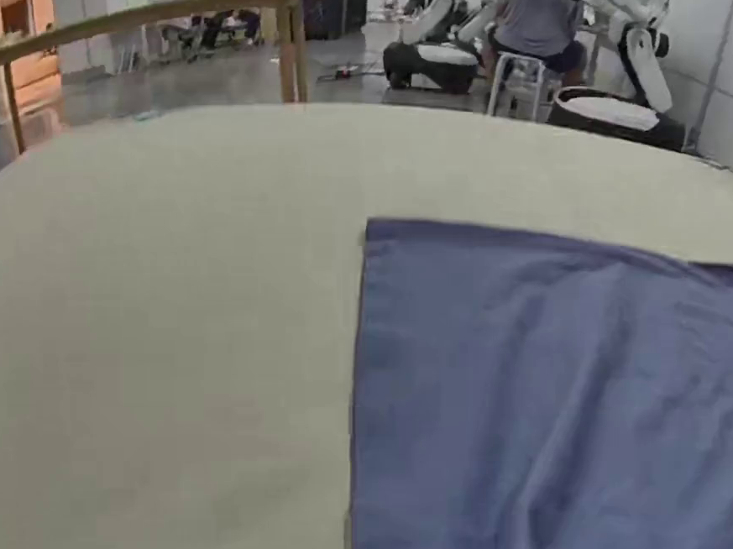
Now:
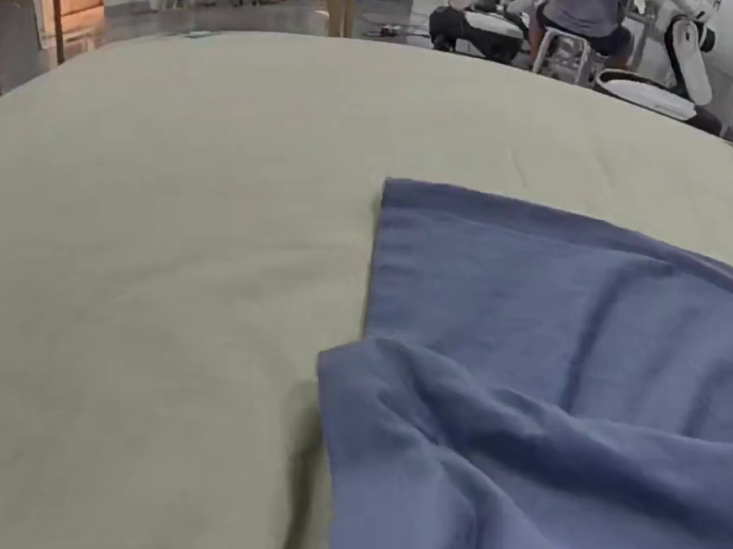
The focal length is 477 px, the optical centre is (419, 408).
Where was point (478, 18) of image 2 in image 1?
[431, 51]
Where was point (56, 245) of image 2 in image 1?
[10, 449]
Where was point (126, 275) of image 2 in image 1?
[85, 498]
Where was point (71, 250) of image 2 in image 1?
[25, 457]
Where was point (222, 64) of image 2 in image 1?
[169, 156]
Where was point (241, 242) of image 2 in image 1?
[199, 441]
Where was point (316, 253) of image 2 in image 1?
[281, 451]
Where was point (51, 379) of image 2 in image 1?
out of view
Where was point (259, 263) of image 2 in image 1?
[221, 473]
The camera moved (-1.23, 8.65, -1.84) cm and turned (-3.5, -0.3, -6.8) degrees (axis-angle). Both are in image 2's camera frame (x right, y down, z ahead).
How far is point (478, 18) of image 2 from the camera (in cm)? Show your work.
Same point in image 1: (431, 51)
Lens distortion: too large to triangulate
Estimated depth ≈ 265.5 cm
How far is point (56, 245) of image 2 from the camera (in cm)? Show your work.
Same point in image 1: (10, 449)
Lens distortion: too large to triangulate
Estimated depth ≈ 23.8 cm
